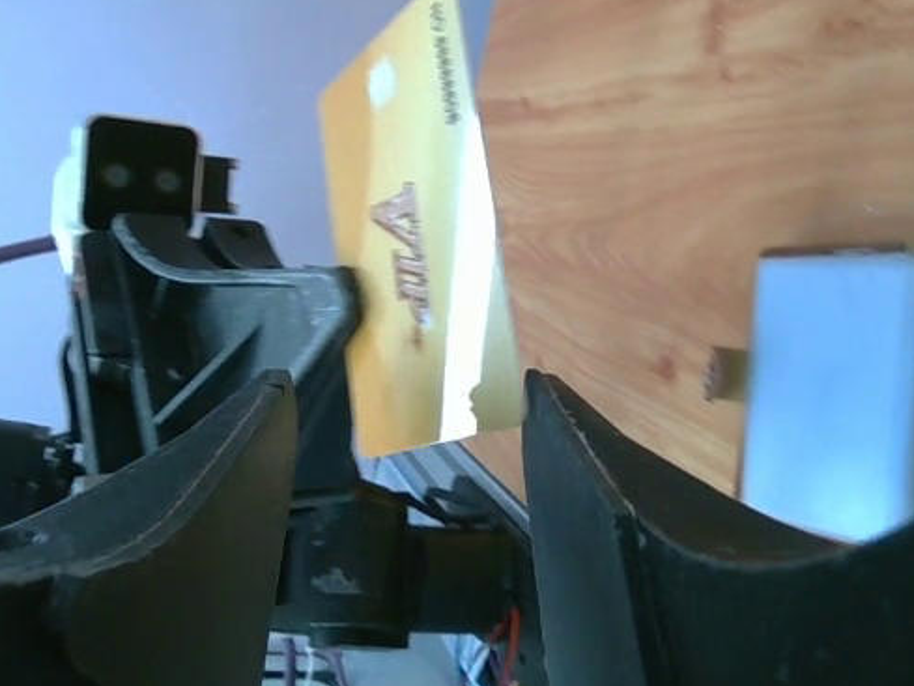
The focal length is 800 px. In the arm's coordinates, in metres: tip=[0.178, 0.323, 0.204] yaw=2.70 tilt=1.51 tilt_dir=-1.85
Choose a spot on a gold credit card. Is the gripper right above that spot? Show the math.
Gold credit card: pixel (434, 352)
Spot straight below the gripper: (423, 405)
Gap right in the picture ≈ 0.008 m
Gap up in the picture ≈ 0.008 m
Picture right, in the arm's axes = (cos(yaw), sin(yaw)) = (cos(2.70), sin(2.70)) = (-0.904, 0.427)
Picture up, in the arm's axes = (-sin(yaw), cos(yaw)) = (-0.427, -0.904)
Move = gap right × picture right + gap up × picture up = 0.008 × (-0.904, 0.427) + 0.008 × (-0.427, -0.904) = (-0.011, -0.004) m
New position = tip + move = (0.178, 0.323) + (-0.011, -0.004) = (0.167, 0.319) m
Distance to move = √((-0.011)² + (-0.004)²) = 0.012 m
Lined up (within 0.02 m)? 0.012 < 0.02, so yes
